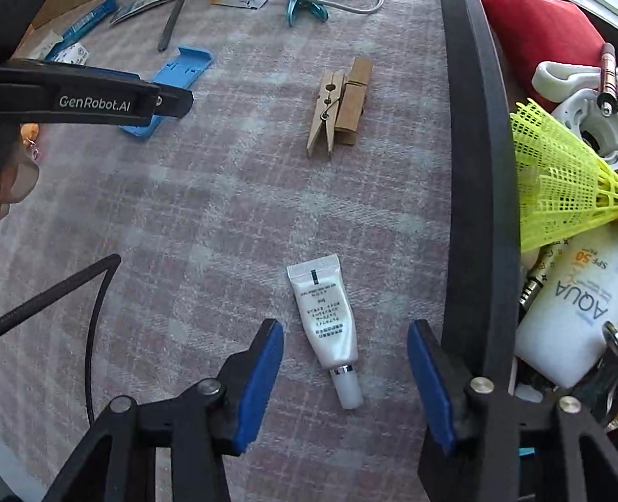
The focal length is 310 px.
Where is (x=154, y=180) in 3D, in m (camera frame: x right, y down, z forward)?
(-0.093, -0.041, 0.169)

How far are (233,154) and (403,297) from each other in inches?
4.62

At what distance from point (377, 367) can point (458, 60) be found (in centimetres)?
17.5

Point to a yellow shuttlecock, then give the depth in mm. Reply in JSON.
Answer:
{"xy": [568, 190], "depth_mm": 77}

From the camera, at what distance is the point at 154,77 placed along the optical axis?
0.194 m

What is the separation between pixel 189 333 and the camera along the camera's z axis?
0.479 ft

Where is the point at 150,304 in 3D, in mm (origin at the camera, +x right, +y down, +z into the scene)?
(-86, 28, 152)

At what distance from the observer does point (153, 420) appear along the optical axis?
69 mm

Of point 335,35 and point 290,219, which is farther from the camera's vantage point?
point 335,35

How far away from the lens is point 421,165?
0.153m

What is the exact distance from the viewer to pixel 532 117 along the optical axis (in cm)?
8.7

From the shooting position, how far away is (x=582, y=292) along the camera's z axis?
9.1cm

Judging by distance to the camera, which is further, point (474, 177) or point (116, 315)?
point (116, 315)

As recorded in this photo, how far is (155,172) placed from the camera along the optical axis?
0.558ft

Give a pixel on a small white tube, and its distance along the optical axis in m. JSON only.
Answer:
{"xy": [326, 317], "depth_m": 0.134}

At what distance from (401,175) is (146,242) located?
143 mm

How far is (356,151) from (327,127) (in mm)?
20

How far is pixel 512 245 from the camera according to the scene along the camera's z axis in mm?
91
